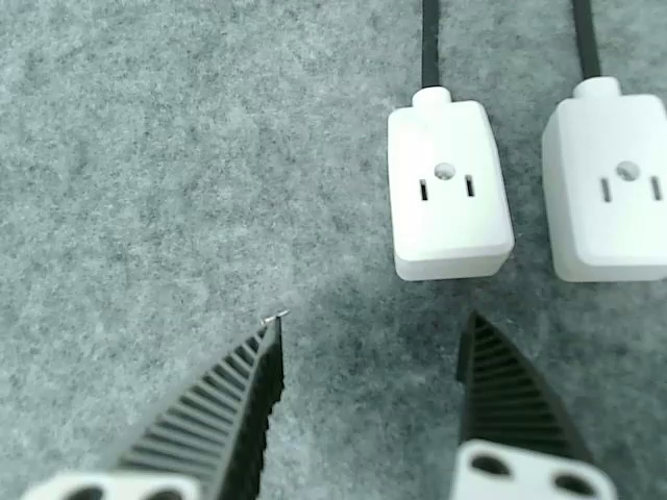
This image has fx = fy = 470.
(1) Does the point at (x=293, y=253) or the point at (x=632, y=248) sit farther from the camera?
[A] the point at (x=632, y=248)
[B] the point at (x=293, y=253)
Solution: B
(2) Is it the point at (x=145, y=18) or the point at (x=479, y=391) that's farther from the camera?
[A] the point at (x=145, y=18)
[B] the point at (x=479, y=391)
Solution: A
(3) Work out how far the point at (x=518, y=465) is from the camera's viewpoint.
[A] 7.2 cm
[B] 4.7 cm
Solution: A
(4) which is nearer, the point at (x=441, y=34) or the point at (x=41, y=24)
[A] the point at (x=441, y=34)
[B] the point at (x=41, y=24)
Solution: A
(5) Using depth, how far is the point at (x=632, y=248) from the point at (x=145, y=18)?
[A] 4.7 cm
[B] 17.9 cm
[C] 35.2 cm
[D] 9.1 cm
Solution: B
